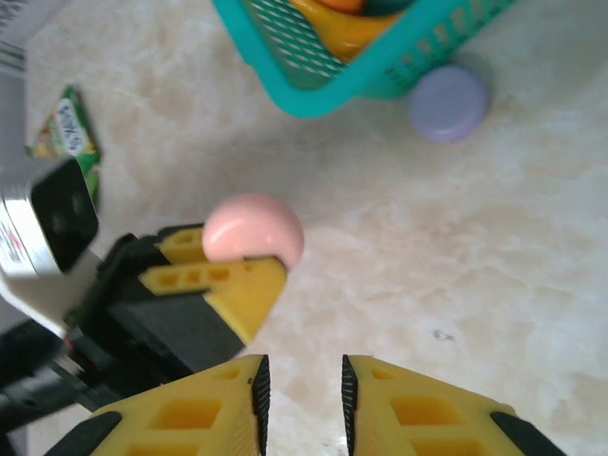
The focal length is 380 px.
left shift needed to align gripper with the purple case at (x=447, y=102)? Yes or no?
no
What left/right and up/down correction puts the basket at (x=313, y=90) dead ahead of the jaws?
0.2 inches to the right, 2.2 inches up
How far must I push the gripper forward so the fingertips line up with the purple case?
6.9 inches
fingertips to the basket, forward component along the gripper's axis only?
5.2 inches
